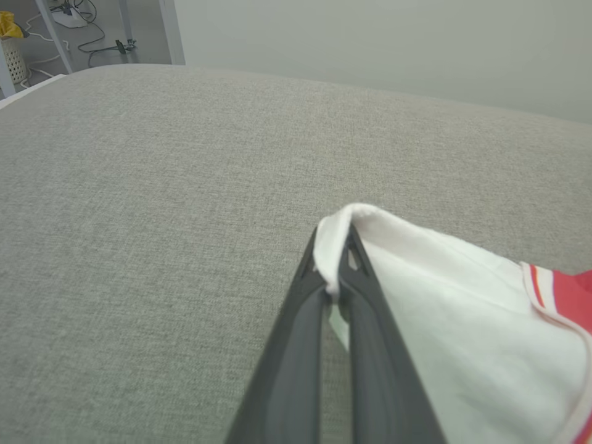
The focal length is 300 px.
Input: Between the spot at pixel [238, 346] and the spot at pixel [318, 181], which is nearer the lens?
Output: the spot at pixel [238, 346]
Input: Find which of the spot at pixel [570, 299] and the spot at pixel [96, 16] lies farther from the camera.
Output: the spot at pixel [96, 16]
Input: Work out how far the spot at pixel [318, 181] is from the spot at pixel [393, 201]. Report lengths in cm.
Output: 5.3 centimeters
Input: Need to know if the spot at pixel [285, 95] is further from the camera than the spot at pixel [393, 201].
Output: yes
